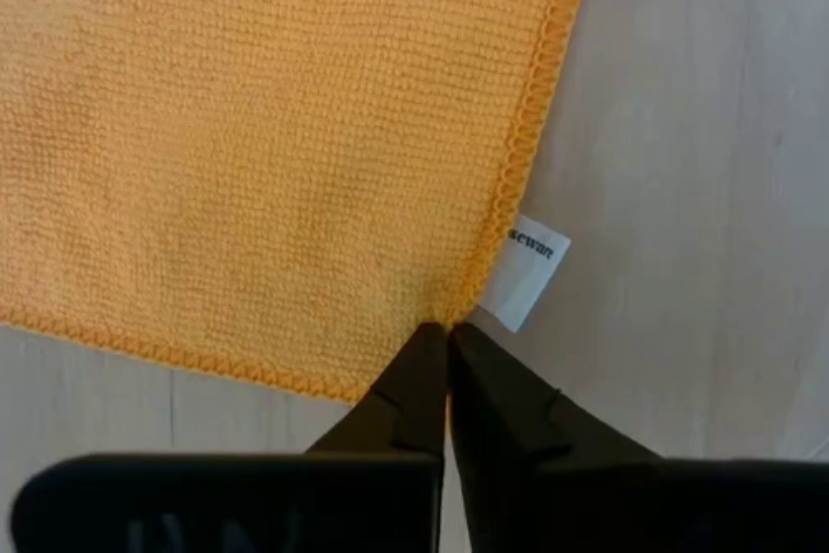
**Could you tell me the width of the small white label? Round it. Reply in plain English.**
About 1 cm across.

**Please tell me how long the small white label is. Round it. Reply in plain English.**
It measures roughly 2 cm.

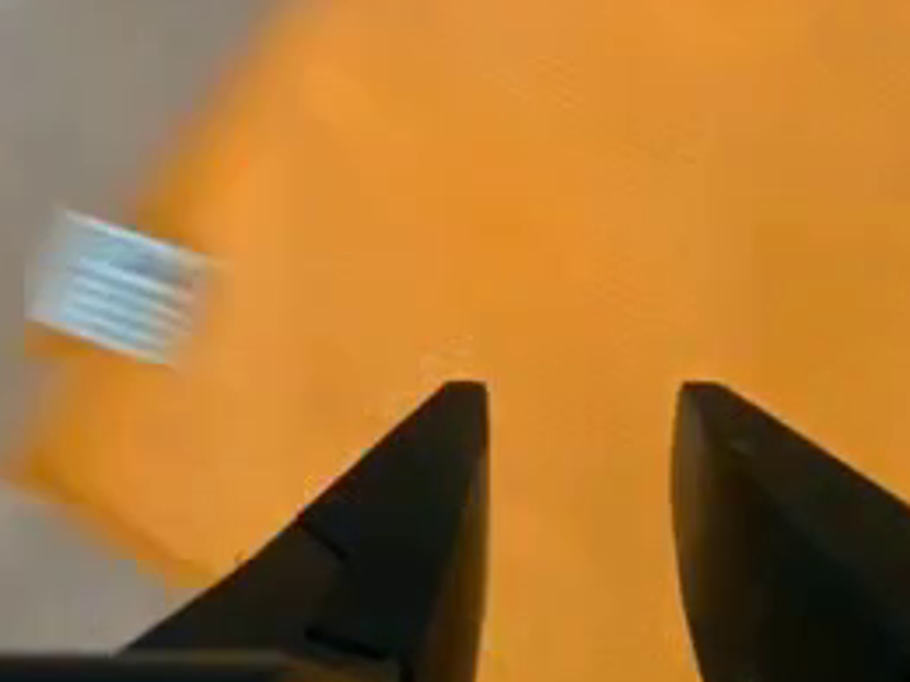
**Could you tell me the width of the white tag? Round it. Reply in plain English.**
About 2 cm across.

